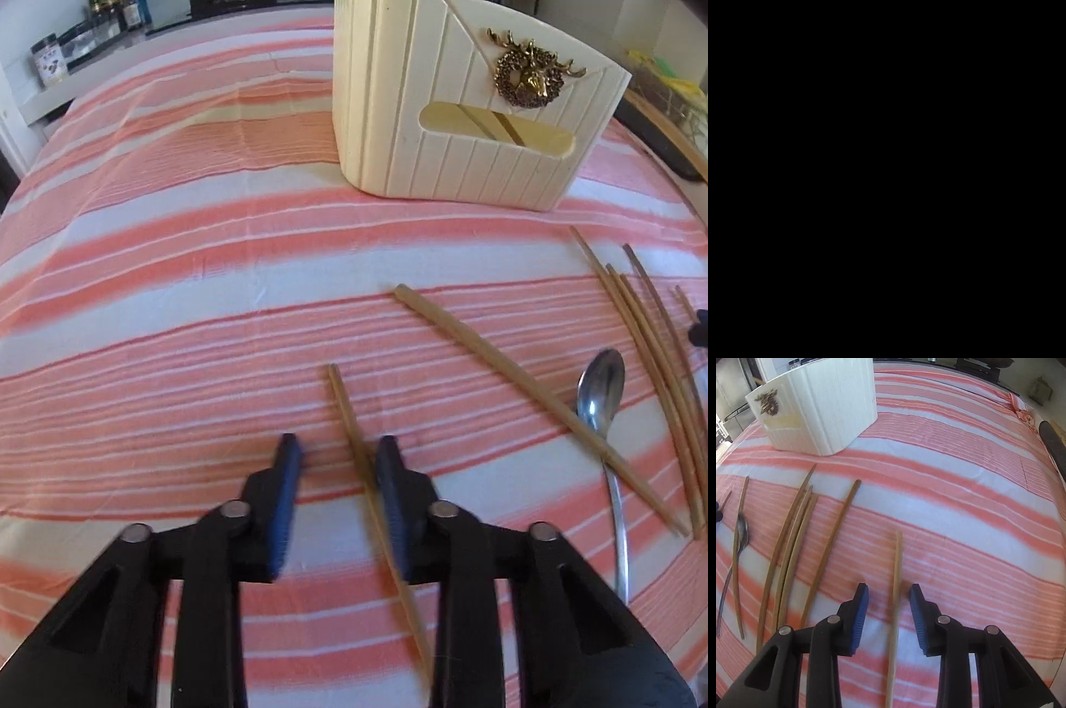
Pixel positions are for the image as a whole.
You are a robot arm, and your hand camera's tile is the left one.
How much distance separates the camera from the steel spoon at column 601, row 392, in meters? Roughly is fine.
about 0.12 meters
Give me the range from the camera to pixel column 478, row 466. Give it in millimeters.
about 123 millimeters
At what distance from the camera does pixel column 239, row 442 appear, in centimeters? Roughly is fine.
about 12 centimeters
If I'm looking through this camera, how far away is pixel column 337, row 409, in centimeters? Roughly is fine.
about 13 centimeters
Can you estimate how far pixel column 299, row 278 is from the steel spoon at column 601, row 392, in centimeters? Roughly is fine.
about 15 centimeters
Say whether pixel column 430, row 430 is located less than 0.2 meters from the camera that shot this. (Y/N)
Y
